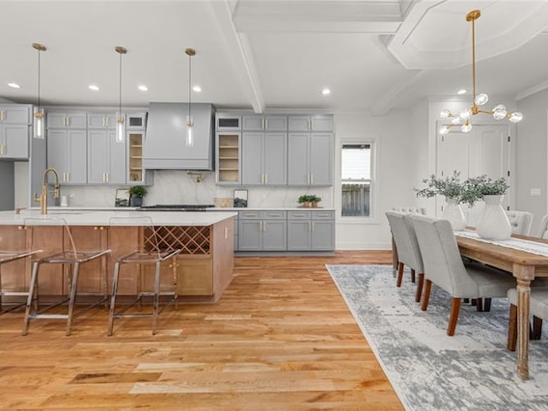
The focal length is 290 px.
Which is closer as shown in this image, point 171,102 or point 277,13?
point 277,13

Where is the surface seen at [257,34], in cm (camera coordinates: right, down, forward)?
(-17, -179, 309)

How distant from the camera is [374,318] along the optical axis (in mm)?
2566

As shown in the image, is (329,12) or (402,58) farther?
(402,58)

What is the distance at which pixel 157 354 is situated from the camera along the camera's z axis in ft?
6.76

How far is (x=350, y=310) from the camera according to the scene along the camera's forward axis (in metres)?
2.78

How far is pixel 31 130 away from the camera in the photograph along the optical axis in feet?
17.0

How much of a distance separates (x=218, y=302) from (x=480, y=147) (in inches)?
194

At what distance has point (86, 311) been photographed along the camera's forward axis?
282 centimetres

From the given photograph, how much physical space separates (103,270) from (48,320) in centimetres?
55

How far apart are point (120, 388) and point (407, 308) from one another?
242 cm

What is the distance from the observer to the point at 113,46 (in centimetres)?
345

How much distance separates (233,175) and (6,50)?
3.42 m

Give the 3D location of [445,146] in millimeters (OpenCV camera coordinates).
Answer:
(2918, -1011, 4882)

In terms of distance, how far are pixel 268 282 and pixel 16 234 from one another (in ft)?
8.53

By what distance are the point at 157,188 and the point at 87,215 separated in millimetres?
2669

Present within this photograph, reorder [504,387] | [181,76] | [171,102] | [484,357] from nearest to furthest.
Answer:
[504,387] → [484,357] → [181,76] → [171,102]

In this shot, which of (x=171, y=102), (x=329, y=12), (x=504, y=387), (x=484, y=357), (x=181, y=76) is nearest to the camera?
(x=504, y=387)

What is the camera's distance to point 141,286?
2920mm

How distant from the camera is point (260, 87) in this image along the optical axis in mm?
4612

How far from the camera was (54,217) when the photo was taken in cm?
270

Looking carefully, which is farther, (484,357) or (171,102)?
(171,102)

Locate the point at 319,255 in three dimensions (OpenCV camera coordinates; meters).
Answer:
(0.84, 0.91, 5.35)
